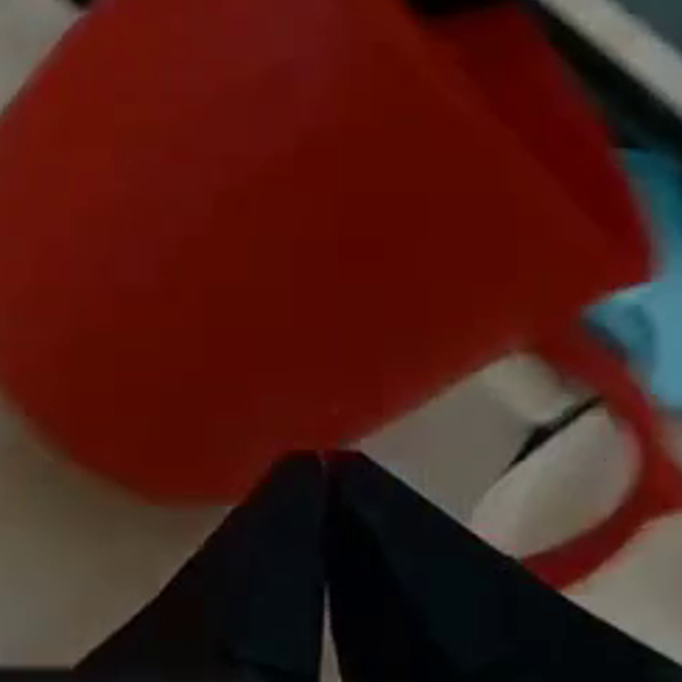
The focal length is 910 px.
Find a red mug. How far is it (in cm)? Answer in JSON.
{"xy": [294, 202], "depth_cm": 12.0}
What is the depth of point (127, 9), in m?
0.133
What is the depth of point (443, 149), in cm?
11.1
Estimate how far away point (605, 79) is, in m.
0.625
